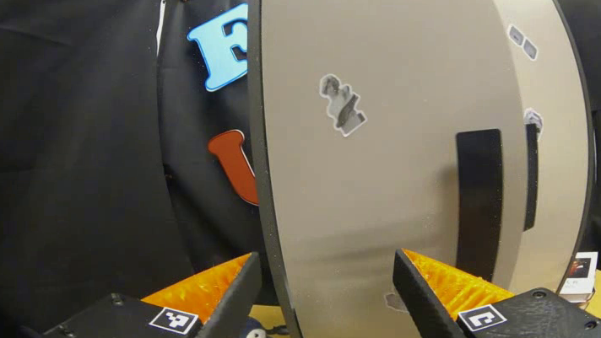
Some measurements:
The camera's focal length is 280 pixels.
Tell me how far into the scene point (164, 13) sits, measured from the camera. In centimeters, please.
Approx. 80.4 cm

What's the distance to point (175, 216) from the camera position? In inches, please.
Approx. 36.3 in

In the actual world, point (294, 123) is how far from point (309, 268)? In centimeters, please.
Approx. 19.1 cm

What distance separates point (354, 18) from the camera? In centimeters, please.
Approx. 22.1 cm

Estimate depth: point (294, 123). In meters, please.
Approx. 0.282 m

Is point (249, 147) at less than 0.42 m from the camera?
No

